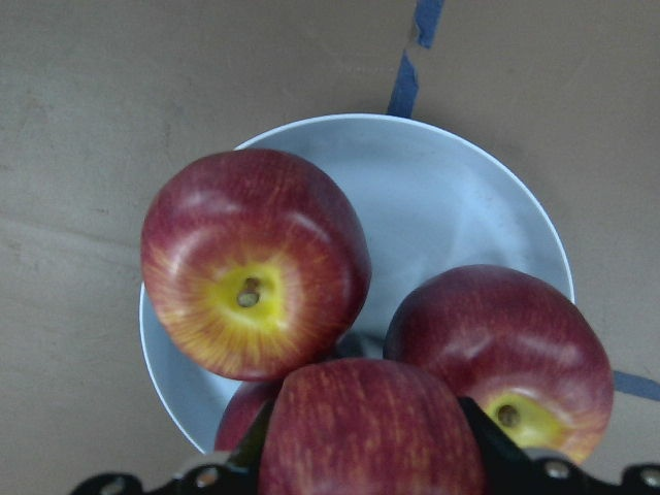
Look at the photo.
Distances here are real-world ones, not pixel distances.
est. distance pixel 234,62 to pixel 3,147: 4.3 inches
camera depth of pixel 552,469: 4.2 inches
pixel 337,221 camera range: 5.8 inches
distance from pixel 123,347 to pixel 337,221: 5.7 inches
pixel 123,347 distance from lens: 9.2 inches
pixel 235,239 range from camera: 5.5 inches
